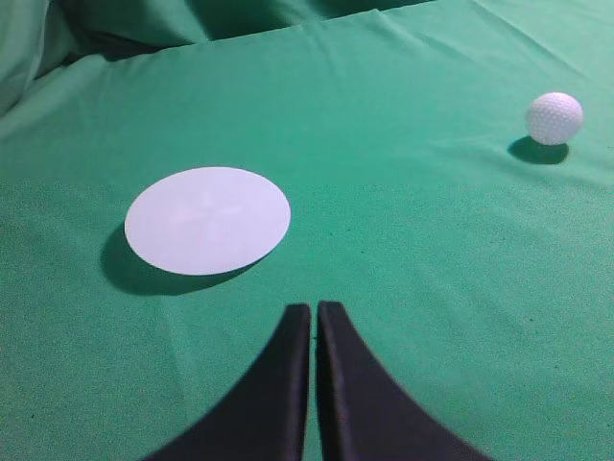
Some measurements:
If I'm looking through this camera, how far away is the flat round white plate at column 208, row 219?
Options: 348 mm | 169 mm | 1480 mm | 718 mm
348 mm
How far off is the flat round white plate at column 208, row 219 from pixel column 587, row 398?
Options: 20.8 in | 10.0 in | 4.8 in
10.0 in
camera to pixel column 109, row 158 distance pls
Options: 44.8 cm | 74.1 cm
44.8 cm
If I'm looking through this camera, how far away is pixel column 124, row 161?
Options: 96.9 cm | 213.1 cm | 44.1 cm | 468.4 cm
44.1 cm
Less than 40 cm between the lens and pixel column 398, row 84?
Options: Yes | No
No
